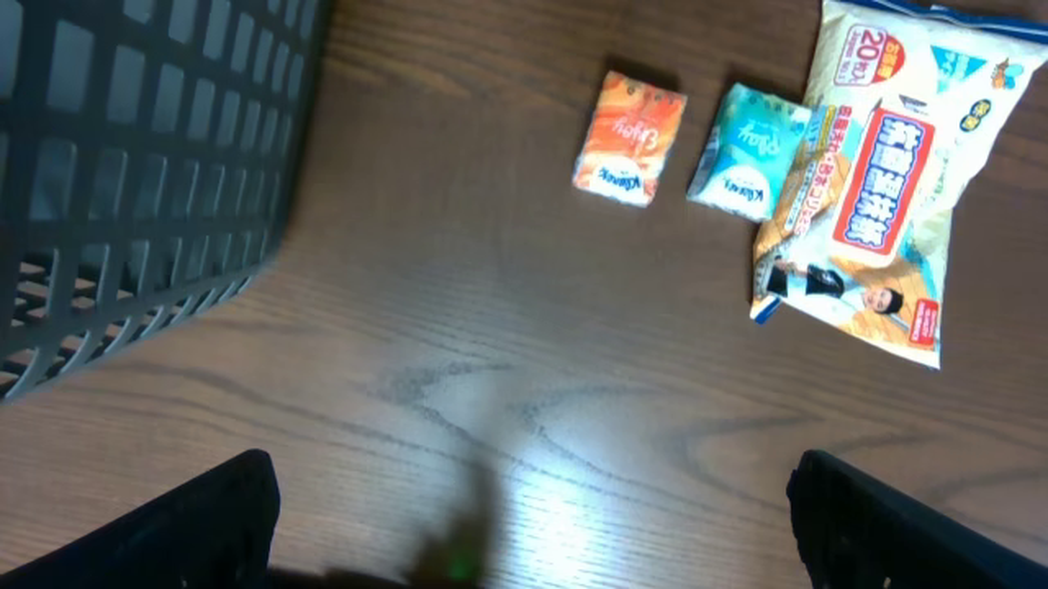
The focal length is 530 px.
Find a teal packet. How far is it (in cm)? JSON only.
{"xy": [762, 123], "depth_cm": 32.5}
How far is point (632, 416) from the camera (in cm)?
38.8
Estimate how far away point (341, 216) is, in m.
0.379
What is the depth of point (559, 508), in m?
0.399
